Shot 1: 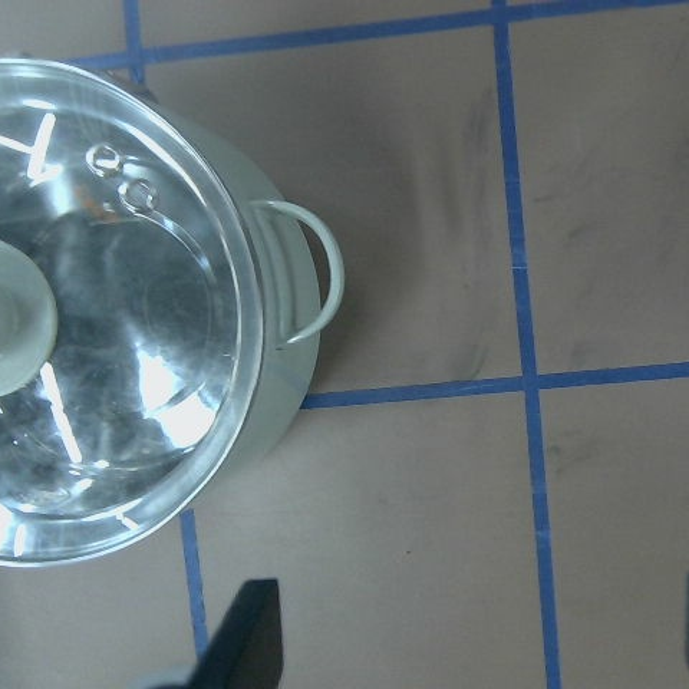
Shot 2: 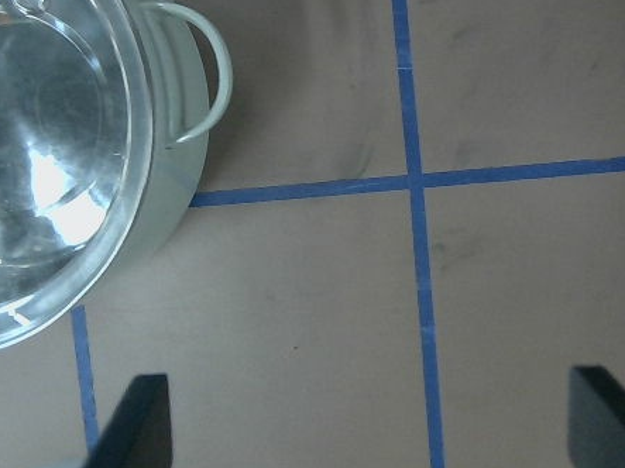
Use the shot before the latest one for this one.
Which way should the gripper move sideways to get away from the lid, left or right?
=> Right.
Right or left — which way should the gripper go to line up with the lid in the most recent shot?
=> Left.
